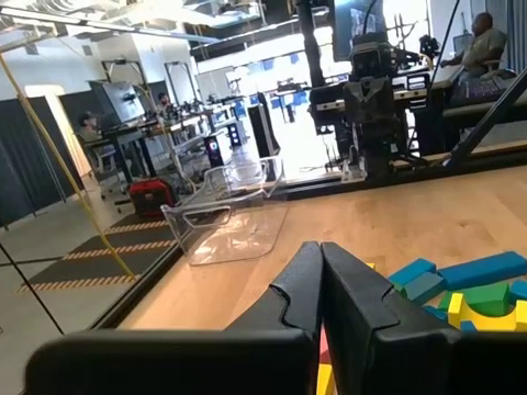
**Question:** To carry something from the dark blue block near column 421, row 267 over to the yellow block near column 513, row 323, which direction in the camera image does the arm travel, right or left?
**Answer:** right

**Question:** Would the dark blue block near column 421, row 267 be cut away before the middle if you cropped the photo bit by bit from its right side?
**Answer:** yes

